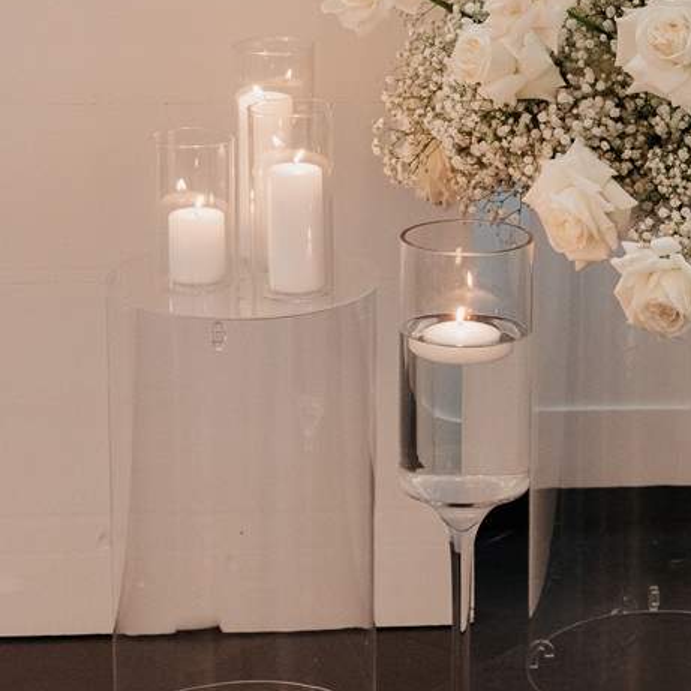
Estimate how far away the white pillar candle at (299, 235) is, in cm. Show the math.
Opposite edges: (296, 157), (296, 297)
Physical size ≈ 12.9 cm
Size in pixels = 297 − 157 = 140 px
Focal length ≈ 2080 px
Depth = focal length × physical size ÷ size in pixels = 2080 × 12.9 ÷ 140 = 191.7 cm
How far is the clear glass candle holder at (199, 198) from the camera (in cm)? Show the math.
Opposite edges: (194, 128), (197, 290)
Physical size ≈ 14.7 cm
Size in pixels = √((197 − 194)² + (290 − 128)²) = 162 px
Depth = focal length × physical size ÷ size in pixels = 2080 × 14.7 ÷ 162 = 188.7 cm
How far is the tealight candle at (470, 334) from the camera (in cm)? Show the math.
Opposite edges: (408, 344), (517, 331)
Physical size ≈ 9.0 cm
Size in pixels = √((517 − 408)² + (344 − 331)²) = 110 px
Depth = focal length × physical size ÷ size in pixels = 2080 × 9.0 ÷ 110 = 170.2 cm
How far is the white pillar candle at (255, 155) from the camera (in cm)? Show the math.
Opposite edges: (256, 85), (256, 262)
Physical size ≈ 16.6 cm
Size in pixels = 262 − 85 = 177 px
Depth = focal length × physical size ÷ size in pixels = 2080 × 16.6 ÷ 177 = 195.1 cm
